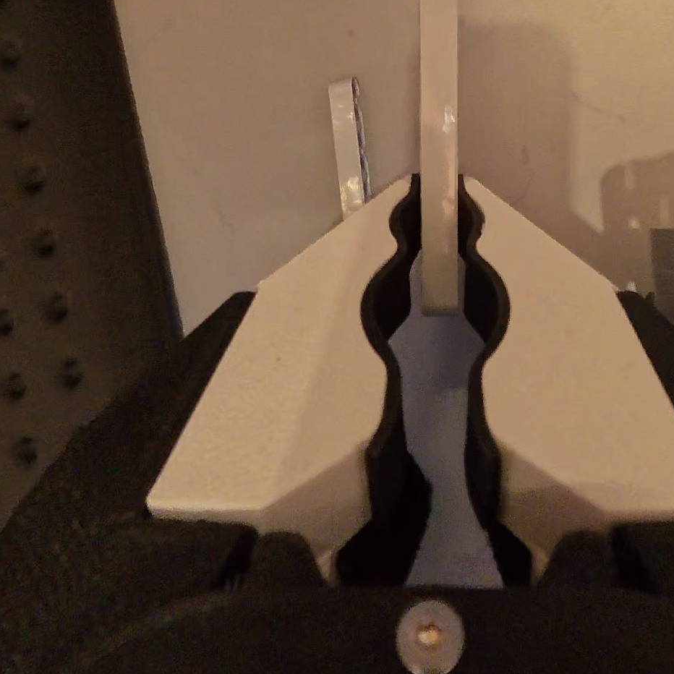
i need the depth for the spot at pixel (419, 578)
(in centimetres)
19.6 centimetres.

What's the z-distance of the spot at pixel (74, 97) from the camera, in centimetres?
20.1 centimetres.

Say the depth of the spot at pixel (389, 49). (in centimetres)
17.3 centimetres.

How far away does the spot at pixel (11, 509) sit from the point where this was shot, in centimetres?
22.8 centimetres.

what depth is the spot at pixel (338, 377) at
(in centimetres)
8.2 centimetres.

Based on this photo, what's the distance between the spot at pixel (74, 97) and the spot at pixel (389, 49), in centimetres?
10.6 centimetres.

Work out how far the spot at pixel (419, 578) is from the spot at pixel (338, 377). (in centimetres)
13.6 centimetres.

